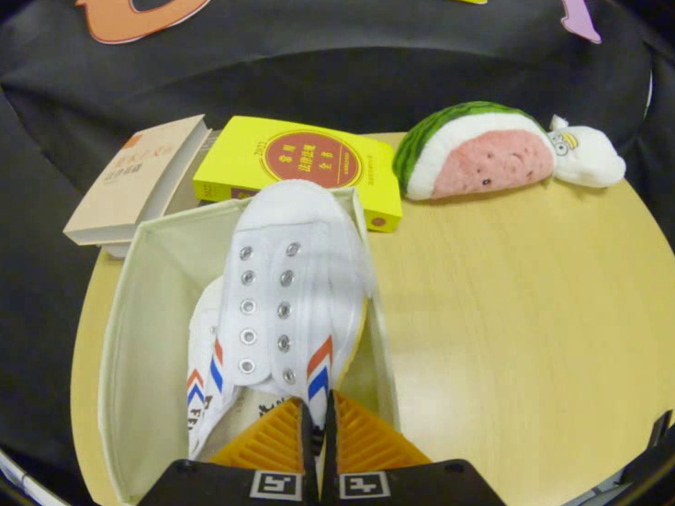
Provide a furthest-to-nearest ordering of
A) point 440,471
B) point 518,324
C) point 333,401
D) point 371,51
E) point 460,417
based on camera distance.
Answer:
point 371,51 > point 518,324 > point 460,417 > point 333,401 > point 440,471

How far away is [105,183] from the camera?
0.342 metres

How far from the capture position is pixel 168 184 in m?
0.343

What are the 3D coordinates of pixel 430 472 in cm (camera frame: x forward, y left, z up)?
(6.1, -2.9, -7.4)

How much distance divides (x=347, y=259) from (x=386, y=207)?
0.766 ft

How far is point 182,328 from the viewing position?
0.250m

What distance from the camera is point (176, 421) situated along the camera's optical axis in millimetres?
192

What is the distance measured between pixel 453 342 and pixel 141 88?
0.712 metres

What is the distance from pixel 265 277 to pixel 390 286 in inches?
8.44

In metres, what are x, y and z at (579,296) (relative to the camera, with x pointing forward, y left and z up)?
(0.306, -0.341, -0.062)

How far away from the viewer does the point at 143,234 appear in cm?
21.5

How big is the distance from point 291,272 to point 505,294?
29.3 centimetres

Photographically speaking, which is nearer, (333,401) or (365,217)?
(333,401)

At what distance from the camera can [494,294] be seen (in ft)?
1.067

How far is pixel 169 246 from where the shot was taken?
0.240m

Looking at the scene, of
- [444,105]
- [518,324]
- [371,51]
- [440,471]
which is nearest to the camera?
[440,471]

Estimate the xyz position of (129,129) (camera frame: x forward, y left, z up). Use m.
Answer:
(0.454, 0.435, 0.311)

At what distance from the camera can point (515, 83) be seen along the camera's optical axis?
0.470 meters

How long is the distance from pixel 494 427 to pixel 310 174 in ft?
1.325

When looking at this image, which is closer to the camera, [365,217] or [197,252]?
[197,252]

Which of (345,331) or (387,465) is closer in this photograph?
(387,465)

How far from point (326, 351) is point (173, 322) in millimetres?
182

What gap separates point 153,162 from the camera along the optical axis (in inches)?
13.91
